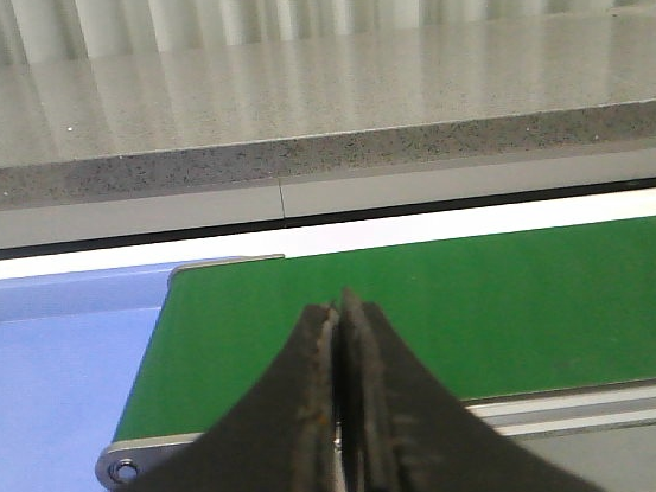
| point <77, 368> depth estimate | 42.8 centimetres |
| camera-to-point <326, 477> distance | 7.0 centimetres |
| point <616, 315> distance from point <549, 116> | 29.2 centimetres |
